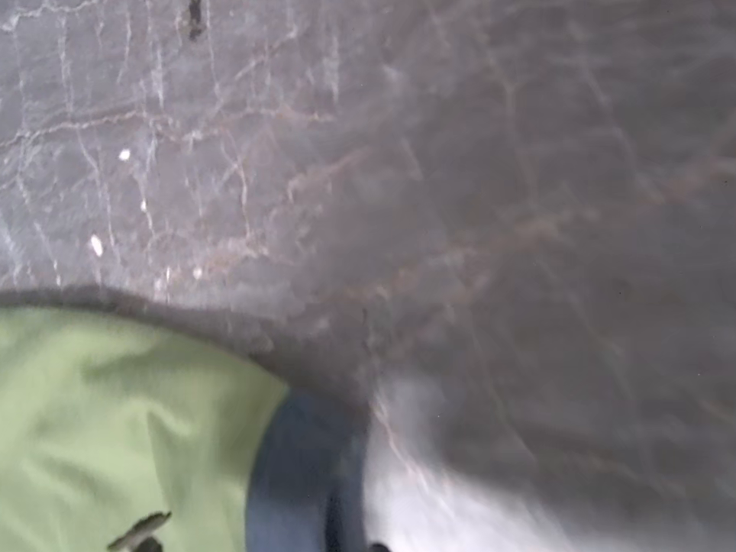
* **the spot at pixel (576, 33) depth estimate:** 9.5 cm.
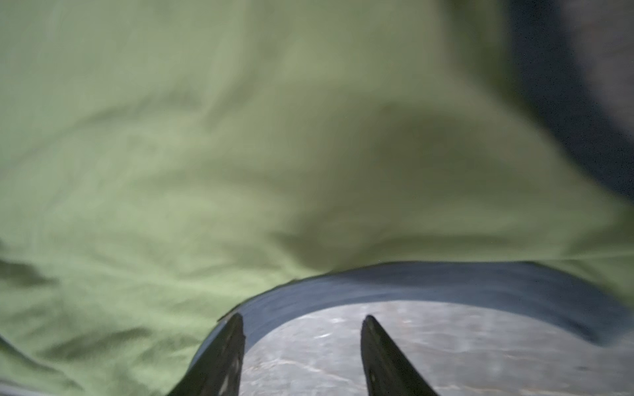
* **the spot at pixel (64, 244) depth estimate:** 14.4 cm.
